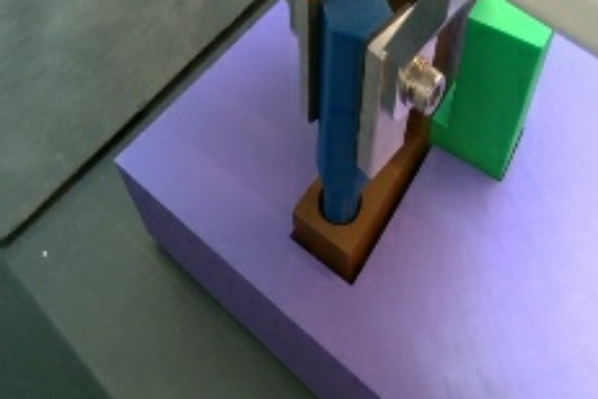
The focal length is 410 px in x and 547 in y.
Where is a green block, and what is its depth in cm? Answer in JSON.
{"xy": [482, 120], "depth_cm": 17.9}
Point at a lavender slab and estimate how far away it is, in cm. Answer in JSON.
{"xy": [485, 345], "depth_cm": 15.3}
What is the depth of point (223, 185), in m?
0.197
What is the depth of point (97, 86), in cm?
28.2
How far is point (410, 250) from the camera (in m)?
0.175
